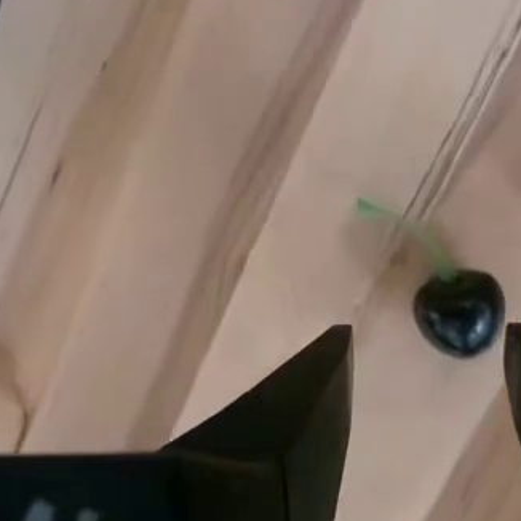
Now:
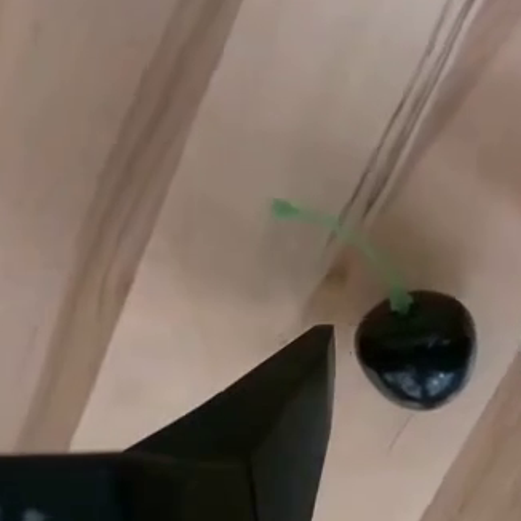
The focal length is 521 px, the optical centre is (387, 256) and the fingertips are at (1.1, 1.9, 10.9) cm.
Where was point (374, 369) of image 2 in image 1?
[427, 323]
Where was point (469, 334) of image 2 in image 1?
[499, 301]
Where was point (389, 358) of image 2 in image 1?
[439, 315]
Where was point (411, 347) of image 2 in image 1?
[456, 308]
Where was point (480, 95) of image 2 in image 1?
[508, 126]
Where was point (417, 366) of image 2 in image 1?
[461, 322]
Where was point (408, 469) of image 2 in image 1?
[446, 415]
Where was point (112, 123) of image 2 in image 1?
[243, 138]
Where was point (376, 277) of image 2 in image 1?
[429, 258]
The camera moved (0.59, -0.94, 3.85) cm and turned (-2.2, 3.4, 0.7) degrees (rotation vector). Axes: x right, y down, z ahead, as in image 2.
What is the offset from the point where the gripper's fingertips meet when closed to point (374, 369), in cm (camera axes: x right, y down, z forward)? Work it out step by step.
In image 1: (427, 323)
Lens distortion: small
Without the rotation = (427, 323) rotated by (2.2, -3.4, -0.7) degrees = (397, 302)
Parallax in y = 302 − 369 = -67 px
Pixels from centre = 302 − 256 = 46 px
Depth = (focal length × move down − pixels from centre × move ahead) ÷ parallax = (521 × (-0.94) − 46 × 3.85) ÷ (-67) = (-489.74 − 177.1) ÷ (-67) = -666.84 ÷ (-67) = 10.0 cm
Right of the camera = (x − centre x) × depth ÷ focal length = (374 − 387) × 10.0 ÷ 521 = -0.2 cm
Down from the camera = (y − centre y) × depth ÷ focal length = (369 − 256) × 10.0 ÷ 521 = 2.2 cm
Offset = (right, down, depth) − fingertips = (-0.2, 2.2, 10.0) − (1.1, 1.9, 10.9) = (-1.3, 0.3, -0.9) cm
If I closed now, would that point be between the fingertips? yes
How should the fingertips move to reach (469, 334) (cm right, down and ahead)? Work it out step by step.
In image 1: (499, 301)
Lens distortion: small
Without the rotation = (499, 301) rotated by (2.2, -3.4, -0.7) degrees = (467, 279)
Parallax in y = 279 − 334 = -55 px
Pixels from centre = 279 − 256 = 23 px
Depth = (focal length × move down − pixels from centre × move ahead) ÷ parallax = (521 × (-0.94) − 23 × 3.85) ÷ (-55) = (-489.74 − 88.55) ÷ (-55) = -578.29 ÷ (-55) = 10.5 cm
Right of the camera = (x − centre x) × depth ÷ focal length = (469 − 387) × 10.5 ÷ 521 = 1.7 cm
Down from the camera = (y − centre y) × depth ÷ focal length = (334 − 256) × 10.5 ÷ 521 = 1.6 cm
Offset = (right, down, depth) − fingertips = (1.7, 1.6, 10.5) − (1.1, 1.9, 10.9) = (0.6, -0.3, -0.4) cm
If I closed now, would that point be between the fingertips? yes
